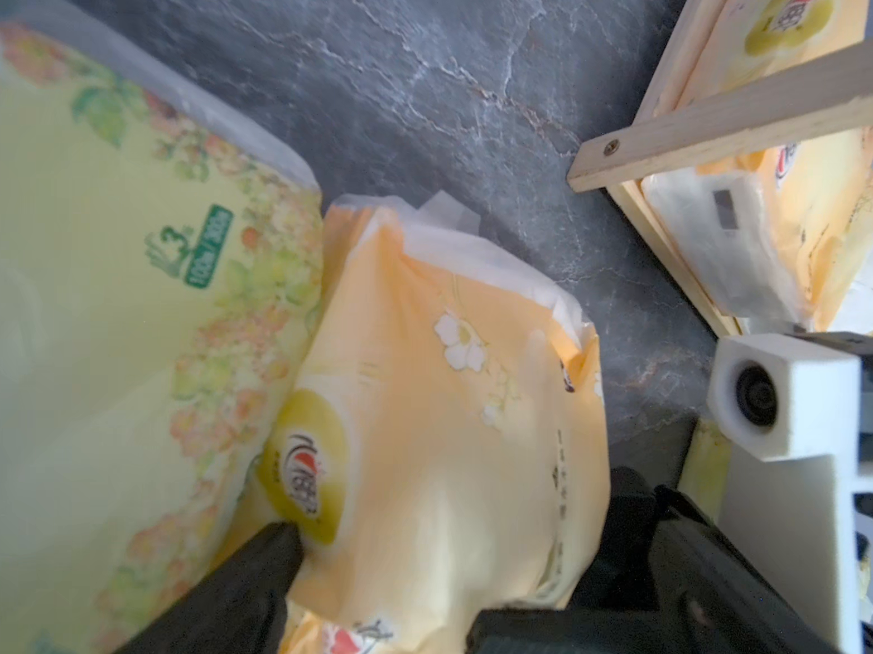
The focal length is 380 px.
Should the arm shift up or down, in the image from its camera, to be aimed at the pale green pack at (x=102, y=290)? Reply in plain English.

In the wrist camera image, pointing straight at the pale green pack at (x=102, y=290) requires the gripper to move up.

Lateral offset direction of the pale green pack at (x=102, y=290) relative to the TCP: left or right? Reply in plain English.

Relative to the gripper, the pale green pack at (x=102, y=290) is on the left.

